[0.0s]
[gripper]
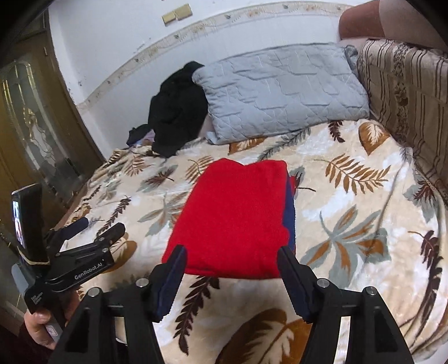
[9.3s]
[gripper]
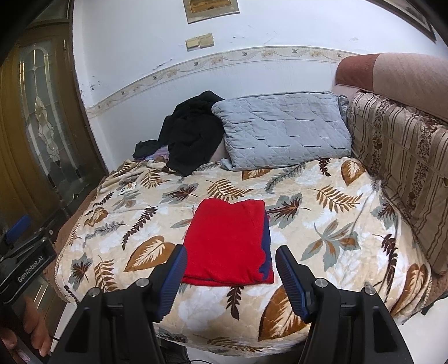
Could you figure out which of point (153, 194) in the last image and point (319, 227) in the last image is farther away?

point (153, 194) in the last image

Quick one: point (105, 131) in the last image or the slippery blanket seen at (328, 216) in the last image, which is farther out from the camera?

point (105, 131) in the last image

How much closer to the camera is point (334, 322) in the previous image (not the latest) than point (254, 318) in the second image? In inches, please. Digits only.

8.4

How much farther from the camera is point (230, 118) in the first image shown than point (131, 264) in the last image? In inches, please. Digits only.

5.0

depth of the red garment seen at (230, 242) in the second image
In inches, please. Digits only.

14.4

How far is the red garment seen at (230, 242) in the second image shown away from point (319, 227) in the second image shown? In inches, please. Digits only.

9.5

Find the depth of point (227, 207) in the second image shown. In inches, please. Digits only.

18.8

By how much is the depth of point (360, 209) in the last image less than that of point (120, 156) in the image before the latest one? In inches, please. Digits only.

18.6

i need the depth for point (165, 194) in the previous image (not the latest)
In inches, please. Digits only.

18.7

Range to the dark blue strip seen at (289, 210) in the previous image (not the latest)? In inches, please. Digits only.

9.9

